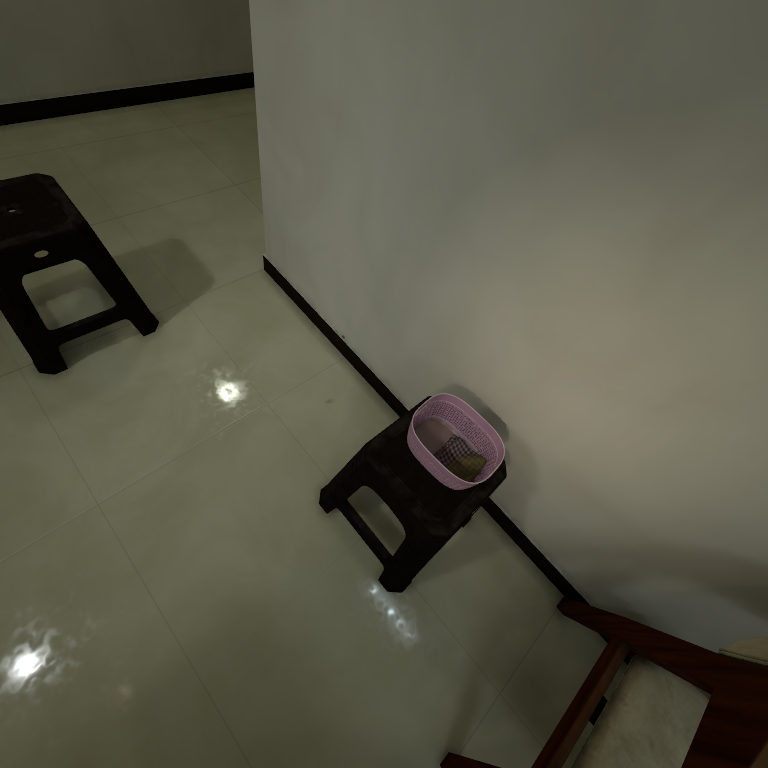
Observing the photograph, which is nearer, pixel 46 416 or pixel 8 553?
pixel 8 553

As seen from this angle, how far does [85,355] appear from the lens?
145.1 cm

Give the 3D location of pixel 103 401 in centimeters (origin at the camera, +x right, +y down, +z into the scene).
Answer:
(-98.7, 6.2, 137.8)

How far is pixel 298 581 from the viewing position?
121.4 cm

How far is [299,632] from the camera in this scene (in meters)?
1.148

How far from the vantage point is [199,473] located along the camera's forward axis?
4.326 feet

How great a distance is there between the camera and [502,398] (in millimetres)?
1096

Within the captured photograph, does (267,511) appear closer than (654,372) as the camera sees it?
No

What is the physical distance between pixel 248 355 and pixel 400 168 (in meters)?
0.960

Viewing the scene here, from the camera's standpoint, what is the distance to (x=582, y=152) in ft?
2.143

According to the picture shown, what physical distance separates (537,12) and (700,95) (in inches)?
10.90

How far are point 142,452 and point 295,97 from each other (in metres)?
1.199

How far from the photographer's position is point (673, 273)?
64.4cm

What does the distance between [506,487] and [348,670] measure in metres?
0.720

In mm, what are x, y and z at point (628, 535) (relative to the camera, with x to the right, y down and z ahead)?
(628, 389, 1005)

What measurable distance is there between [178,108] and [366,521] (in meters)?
2.655

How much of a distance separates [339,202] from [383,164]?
246 mm

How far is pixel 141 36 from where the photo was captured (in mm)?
2107

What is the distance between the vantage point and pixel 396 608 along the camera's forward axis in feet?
4.036

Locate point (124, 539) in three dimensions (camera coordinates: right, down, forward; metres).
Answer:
(-0.781, 0.468, 1.179)

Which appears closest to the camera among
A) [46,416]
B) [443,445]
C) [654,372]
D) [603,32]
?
[603,32]

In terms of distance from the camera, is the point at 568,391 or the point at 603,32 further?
the point at 568,391

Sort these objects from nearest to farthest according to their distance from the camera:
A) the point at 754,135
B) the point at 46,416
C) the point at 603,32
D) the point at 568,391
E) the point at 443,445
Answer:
the point at 754,135 < the point at 603,32 < the point at 568,391 < the point at 443,445 < the point at 46,416
